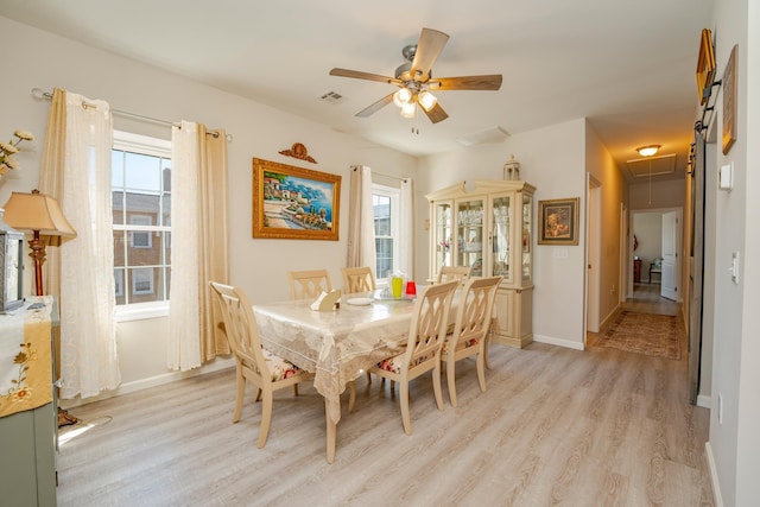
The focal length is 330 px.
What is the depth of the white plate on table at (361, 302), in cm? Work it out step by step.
Endpoints: (346, 301), (373, 301)
True size ≈ 21.3 cm
Size in the image = 373 − 346 = 27 px
Depth = focal length × true size ÷ size in the image = 330 × 21.3 ÷ 27 = 260.3 cm
